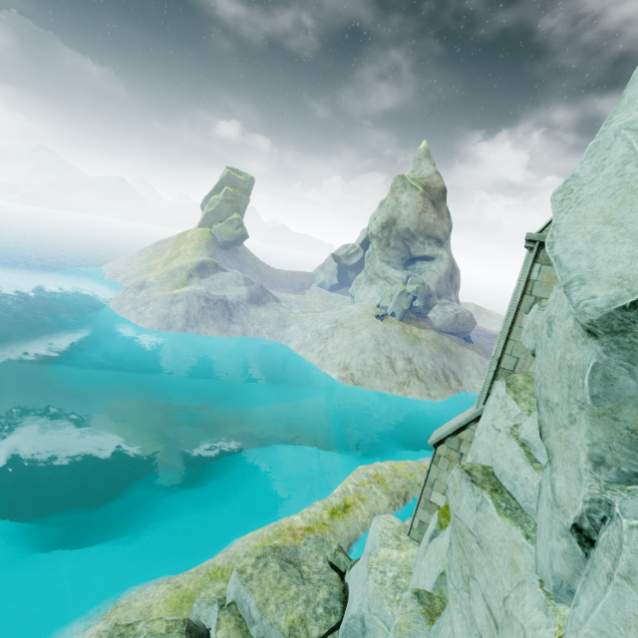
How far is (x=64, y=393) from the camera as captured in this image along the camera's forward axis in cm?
3175

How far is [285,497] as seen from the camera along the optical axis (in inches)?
765

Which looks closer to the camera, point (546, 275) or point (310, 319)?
point (546, 275)

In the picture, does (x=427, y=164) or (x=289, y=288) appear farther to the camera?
(x=289, y=288)

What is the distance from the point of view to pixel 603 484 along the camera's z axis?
1.44 meters

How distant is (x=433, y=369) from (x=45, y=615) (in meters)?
36.6

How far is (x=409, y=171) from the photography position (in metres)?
52.7

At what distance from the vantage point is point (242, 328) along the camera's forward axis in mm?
44969

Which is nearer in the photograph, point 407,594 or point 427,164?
point 407,594

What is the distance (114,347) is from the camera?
36.7m

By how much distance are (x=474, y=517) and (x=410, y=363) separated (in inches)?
1426

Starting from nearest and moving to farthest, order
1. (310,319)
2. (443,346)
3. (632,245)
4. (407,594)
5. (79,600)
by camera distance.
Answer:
1. (632,245)
2. (407,594)
3. (79,600)
4. (443,346)
5. (310,319)

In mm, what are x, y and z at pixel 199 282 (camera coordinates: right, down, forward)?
(-17995, -5496, 48188)

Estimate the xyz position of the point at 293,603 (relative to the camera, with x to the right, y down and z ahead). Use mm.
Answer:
(-705, 7897, 8852)

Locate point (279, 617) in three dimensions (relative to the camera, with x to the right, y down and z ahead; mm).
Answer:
(-1055, 7999, 8547)

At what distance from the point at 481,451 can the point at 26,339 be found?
53465 mm

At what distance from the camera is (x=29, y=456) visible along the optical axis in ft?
85.9

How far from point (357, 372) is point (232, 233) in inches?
1719

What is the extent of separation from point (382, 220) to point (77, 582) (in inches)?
2022

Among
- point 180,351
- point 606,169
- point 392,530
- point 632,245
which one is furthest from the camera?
point 180,351

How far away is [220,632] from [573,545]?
10.6m

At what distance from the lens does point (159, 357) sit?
36656mm

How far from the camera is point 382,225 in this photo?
2050 inches
